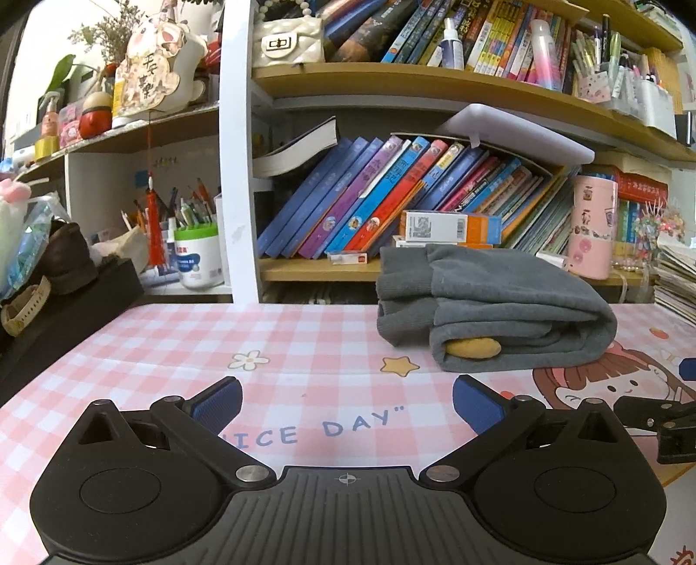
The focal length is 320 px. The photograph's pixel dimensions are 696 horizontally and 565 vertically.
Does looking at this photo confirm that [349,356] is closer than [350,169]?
Yes

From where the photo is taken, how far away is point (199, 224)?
534 millimetres

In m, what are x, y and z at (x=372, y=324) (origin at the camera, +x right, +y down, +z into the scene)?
(0.027, 0.029, 0.374)

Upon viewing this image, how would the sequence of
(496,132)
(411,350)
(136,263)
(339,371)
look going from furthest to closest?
(136,263) → (496,132) → (411,350) → (339,371)

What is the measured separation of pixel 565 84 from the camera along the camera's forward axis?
0.402m

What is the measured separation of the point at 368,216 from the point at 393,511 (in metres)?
0.465

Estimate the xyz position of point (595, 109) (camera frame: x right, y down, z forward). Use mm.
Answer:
(396, -306, 339)

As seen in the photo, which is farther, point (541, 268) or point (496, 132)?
point (496, 132)

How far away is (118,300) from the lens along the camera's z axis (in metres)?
0.417

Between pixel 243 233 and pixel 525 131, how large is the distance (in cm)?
40.4

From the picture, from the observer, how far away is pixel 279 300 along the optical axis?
48.3cm

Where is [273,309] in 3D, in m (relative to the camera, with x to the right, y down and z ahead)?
(-0.100, 0.012, 0.423)

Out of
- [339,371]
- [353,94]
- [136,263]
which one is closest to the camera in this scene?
[339,371]

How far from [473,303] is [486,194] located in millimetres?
279

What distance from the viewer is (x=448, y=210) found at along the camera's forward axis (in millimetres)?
476

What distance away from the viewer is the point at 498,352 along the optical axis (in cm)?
26.4

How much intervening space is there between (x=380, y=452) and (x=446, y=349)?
0.388ft

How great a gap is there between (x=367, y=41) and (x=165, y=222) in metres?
0.505

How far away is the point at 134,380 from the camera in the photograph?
25.4 cm

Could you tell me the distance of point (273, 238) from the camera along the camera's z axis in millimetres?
499

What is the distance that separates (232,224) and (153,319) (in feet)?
0.560

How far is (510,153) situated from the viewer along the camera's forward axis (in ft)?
1.432

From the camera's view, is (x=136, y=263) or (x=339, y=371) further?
(x=136, y=263)
